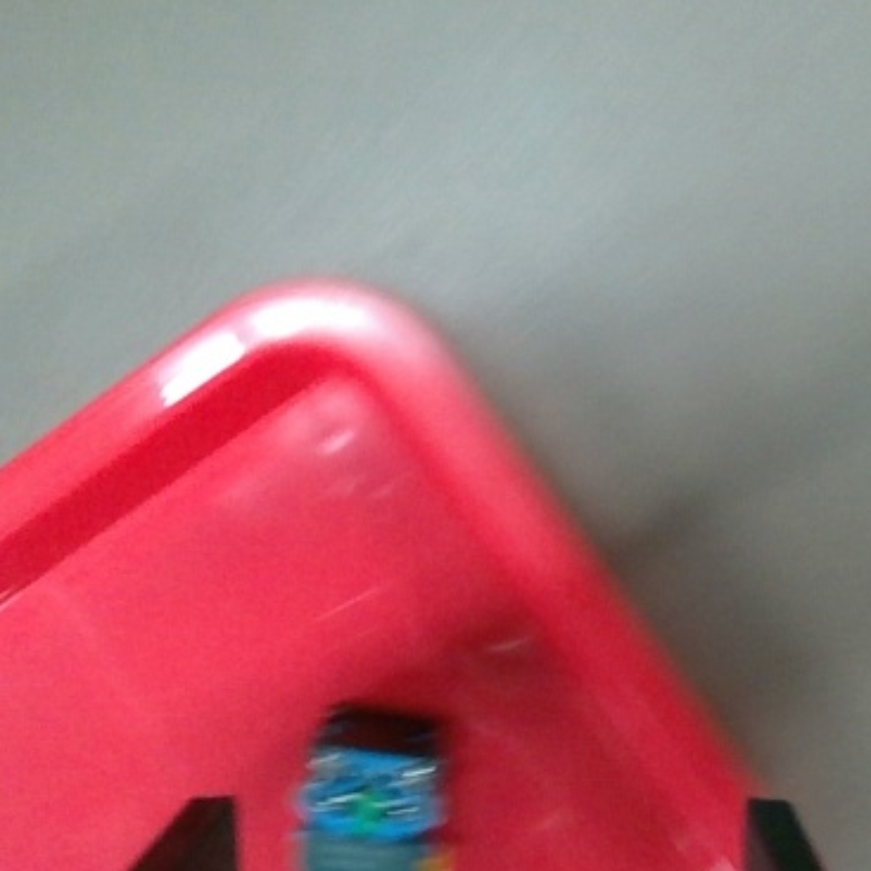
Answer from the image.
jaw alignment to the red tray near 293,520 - left 0.059 m, up 0.043 m
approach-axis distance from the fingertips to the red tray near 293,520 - 0.088 m
